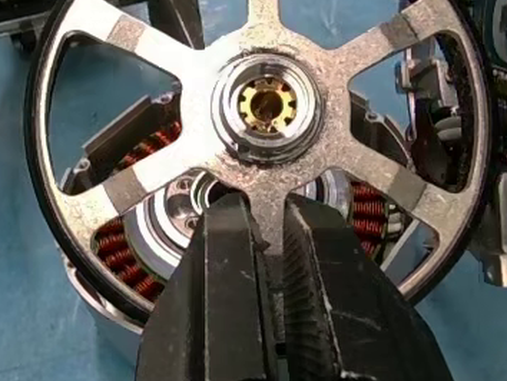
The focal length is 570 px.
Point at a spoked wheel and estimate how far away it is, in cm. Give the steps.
Location: (267, 108)
Edge pixels: (28, 119), (486, 83)
Size in pixels = sqrt((486 - 28)^2 + (119 - 83)^2) = 459 px
True size: about 8.0 cm
Distance = focal length * true size / size in pixels = 570 * 8.0 / 459 = 9.9 cm
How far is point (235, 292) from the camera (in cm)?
6.9
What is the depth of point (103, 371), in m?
0.159
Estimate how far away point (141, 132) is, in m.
0.161
